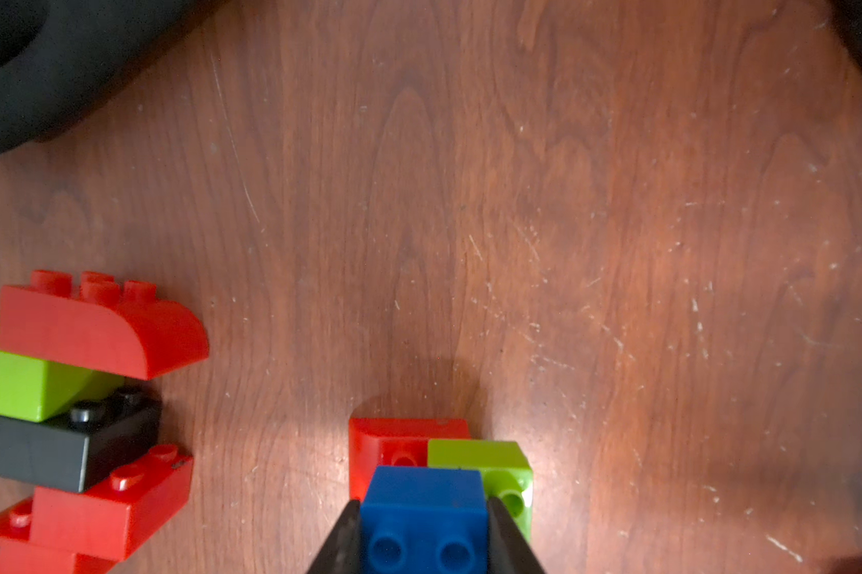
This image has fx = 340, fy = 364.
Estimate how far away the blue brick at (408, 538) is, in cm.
7.8
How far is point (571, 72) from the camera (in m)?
0.13
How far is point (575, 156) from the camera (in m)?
0.14
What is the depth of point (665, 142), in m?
0.14
